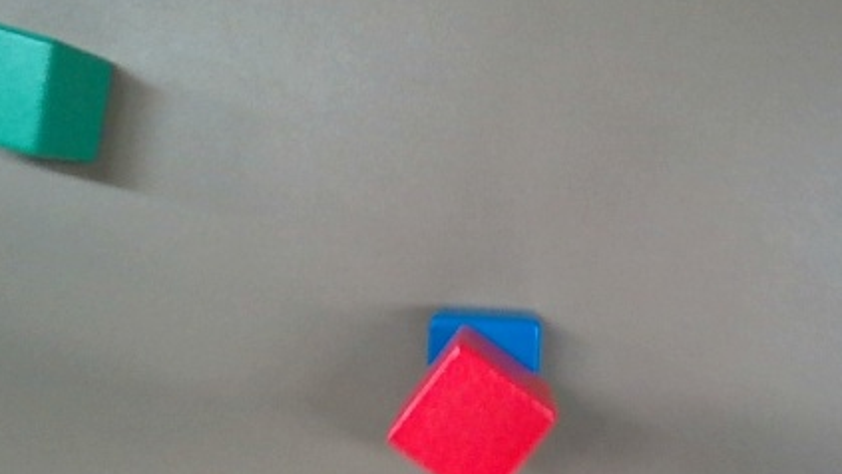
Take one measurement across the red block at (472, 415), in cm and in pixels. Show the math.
Physical size ≈ 4.9 cm
Edges: (423, 381), (529, 456)
Apparent size = sqrt((529 - 423)^2 + (456 - 381)^2) = 130 px
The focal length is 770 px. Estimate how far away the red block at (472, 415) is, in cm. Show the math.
Distance = focal length * physical size / apparent size = 770 * 4.9 / 130 = 29.0 cm
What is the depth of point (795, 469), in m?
0.407
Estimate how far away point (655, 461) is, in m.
0.403
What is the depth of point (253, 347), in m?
0.386
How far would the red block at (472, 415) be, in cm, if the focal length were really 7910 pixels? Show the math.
Distance = focal length * physical size / apparent size = 7910 * 4.9 / 130 = 298.1 cm
